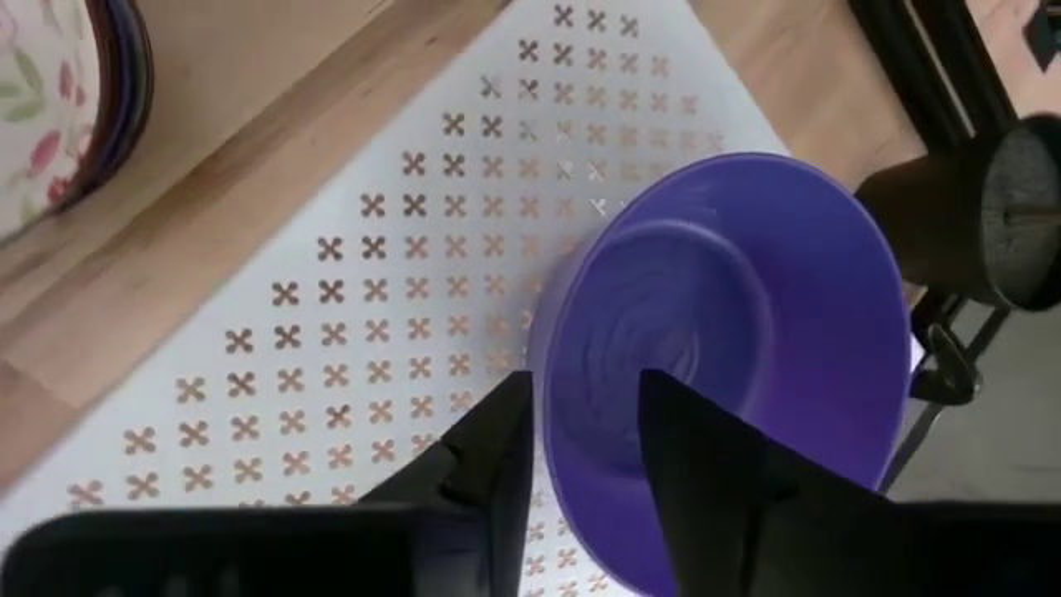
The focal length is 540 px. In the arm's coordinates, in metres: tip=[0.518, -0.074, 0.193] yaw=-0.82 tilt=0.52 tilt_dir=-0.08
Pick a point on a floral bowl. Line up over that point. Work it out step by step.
Floral bowl: pixel (50, 43)
Spot straight below the gripper: (499, 357)
Gap right in the picture ~ -0.123 m
Gap up in the picture ~ 0.090 m
Picture right, in the arm's axes = (cos(yaw), sin(yaw)) = (cos(-0.82), sin(-0.82)) = (0.682, -0.731)
Picture up, in the arm's axes = (-sin(yaw), cos(yaw)) = (0.731, 0.682)
Move = gap right * picture right + gap up * picture up = -0.123 * (0.682, -0.731) + 0.090 * (0.731, 0.682) = (-0.018, 0.151) m
New position = tip + move = (0.518, -0.074) + (-0.018, 0.151) = (0.500, 0.077) m
Length of the move = sqrt((-0.018)**2 + 0.151**2) = 0.152 m
Lined up already (within 0.02 m)? 0.152 >= 0.02, so no
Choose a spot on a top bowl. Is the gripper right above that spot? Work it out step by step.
Top bowl: pixel (731, 289)
Spot straight below the gripper: (499, 357)
Gap right in the picture ~ 0.081 m
Gap up in the picture ~ 0.020 m
Picture right, in the arm's axes = (cos(yaw), sin(yaw)) = (cos(-0.82), sin(-0.82)) = (0.682, -0.731)
Picture up, in the arm's axes = (-sin(yaw), cos(yaw)) = (0.731, 0.682)
Move = gap right * picture right + gap up * picture up = 0.081 * (0.682, -0.731) + 0.020 * (0.731, 0.682) = (0.070, -0.046) m
New position = tip + move = (0.518, -0.074) + (0.070, -0.046) = (0.588, -0.120) m
Length of the move = sqrt(0.070**2 + (-0.046)**2) = 0.084 m
Lined up (within 0.02 m)? 0.084 >= 0.02, so no
